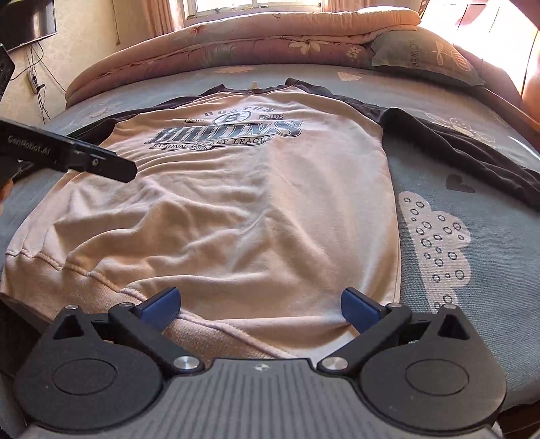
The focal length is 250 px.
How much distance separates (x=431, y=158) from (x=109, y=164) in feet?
1.120

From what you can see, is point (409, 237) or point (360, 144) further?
point (360, 144)

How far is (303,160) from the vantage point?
0.255 metres

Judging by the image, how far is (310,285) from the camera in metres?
0.156

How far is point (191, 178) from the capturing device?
25.1cm

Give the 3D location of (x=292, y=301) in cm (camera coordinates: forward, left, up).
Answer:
(15.0, -1.9, -4.3)

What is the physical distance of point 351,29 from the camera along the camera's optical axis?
2.237 ft

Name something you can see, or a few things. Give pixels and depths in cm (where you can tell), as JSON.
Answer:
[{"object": "rolled pink floral quilt", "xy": [256, 36], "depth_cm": 77.8}, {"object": "dark screen", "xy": [30, 20]}, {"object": "small dark heart", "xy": [459, 184], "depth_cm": 21.8}]

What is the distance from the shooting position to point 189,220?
20.0 centimetres

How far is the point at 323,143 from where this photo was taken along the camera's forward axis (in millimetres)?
279

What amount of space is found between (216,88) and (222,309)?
1.706 ft

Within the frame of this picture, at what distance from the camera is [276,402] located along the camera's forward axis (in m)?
0.043

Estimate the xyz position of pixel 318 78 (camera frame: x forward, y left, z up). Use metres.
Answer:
(0.567, -0.152, 0.406)

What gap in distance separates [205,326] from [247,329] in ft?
0.078

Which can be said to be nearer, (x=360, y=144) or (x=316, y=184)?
(x=316, y=184)

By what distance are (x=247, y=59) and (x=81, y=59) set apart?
1.872m

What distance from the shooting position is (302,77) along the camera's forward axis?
22.89 inches

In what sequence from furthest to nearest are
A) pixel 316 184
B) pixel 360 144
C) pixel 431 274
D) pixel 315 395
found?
pixel 360 144, pixel 316 184, pixel 431 274, pixel 315 395
